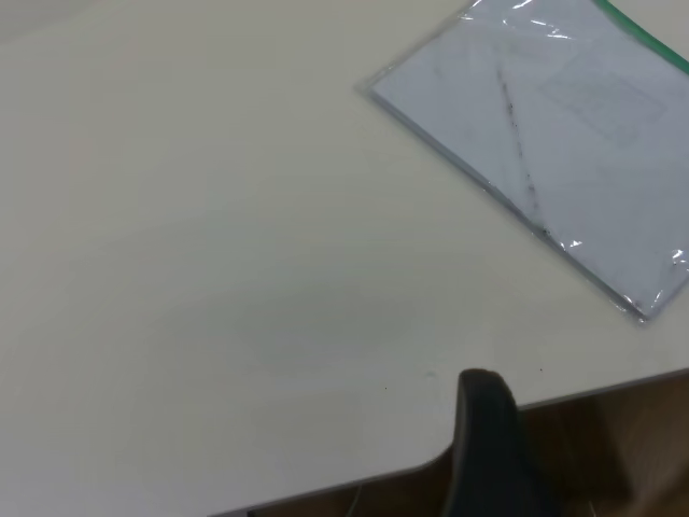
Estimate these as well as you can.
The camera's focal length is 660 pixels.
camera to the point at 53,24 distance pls approximately 0.645 m
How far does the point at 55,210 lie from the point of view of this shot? approximately 0.548 m
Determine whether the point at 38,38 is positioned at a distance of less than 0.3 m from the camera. no
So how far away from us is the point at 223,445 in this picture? approximately 0.460 m
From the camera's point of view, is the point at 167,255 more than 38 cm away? yes
